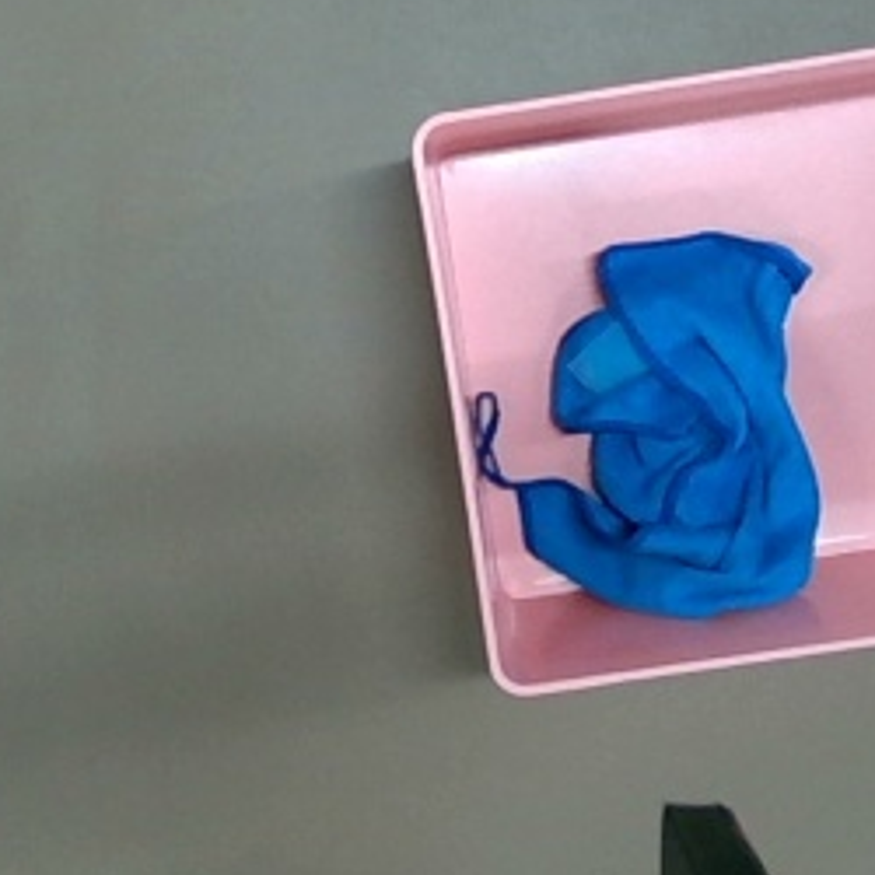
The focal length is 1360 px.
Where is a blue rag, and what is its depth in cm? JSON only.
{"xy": [698, 526], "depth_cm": 60.3}
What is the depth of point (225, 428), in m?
0.661
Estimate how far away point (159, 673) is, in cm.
67.6
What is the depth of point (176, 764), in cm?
68.0
